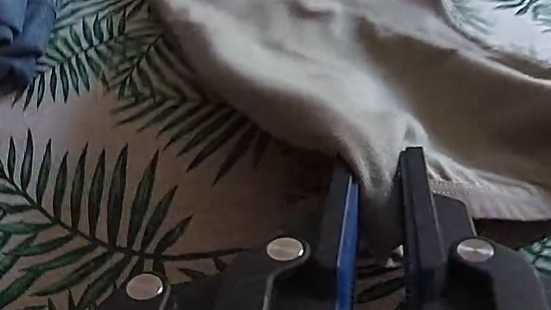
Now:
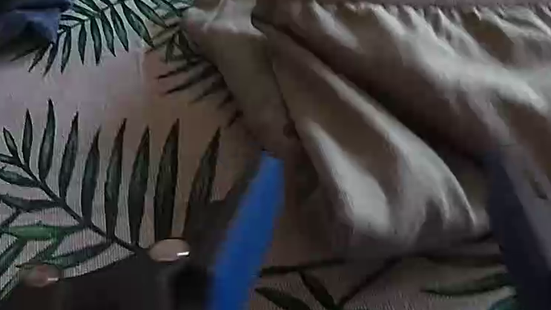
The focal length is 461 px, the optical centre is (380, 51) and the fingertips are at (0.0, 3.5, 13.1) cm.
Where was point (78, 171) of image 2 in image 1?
[51, 183]
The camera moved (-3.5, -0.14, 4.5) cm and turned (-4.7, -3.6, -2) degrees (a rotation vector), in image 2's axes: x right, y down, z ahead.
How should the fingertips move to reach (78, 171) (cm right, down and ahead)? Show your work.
Match in image 1: (51, 183)
Lens distortion: too large to triangulate
Estimated depth ≈ 13.7 cm
Right of the camera ≈ -11.0 cm
Down from the camera ≈ 4.4 cm
From the fingertips = (right, down, depth) - fingertips = (-11.0, 4.4, 13.7) - (0.0, 3.5, 13.1) = (-11.0, 0.9, 0.6) cm
Between the fingers? no
